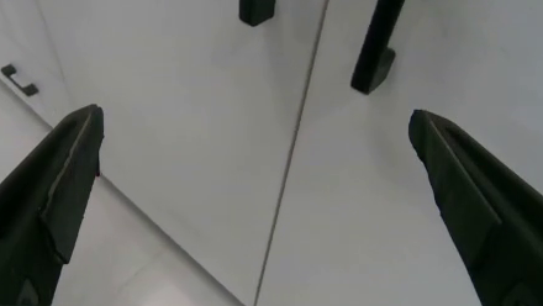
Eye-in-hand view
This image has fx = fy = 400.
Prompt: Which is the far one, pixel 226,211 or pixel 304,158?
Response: Pixel 226,211

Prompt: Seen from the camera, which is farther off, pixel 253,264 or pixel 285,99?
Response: Pixel 253,264

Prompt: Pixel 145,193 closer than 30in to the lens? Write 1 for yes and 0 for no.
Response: 1

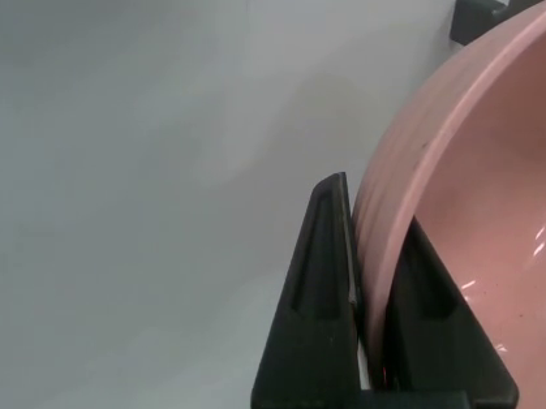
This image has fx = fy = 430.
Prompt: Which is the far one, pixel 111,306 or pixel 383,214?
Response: Pixel 111,306

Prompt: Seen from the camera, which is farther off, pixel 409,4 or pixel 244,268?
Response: Pixel 244,268

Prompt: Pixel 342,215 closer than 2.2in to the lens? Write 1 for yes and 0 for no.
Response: 0

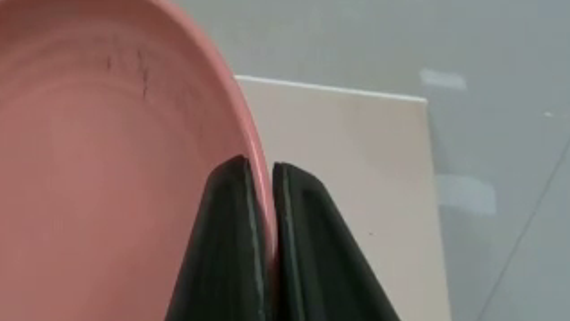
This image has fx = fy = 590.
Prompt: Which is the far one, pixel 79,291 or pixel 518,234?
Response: Pixel 518,234

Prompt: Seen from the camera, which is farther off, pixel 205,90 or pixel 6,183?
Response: Pixel 6,183

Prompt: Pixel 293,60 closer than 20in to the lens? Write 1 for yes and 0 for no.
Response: 0

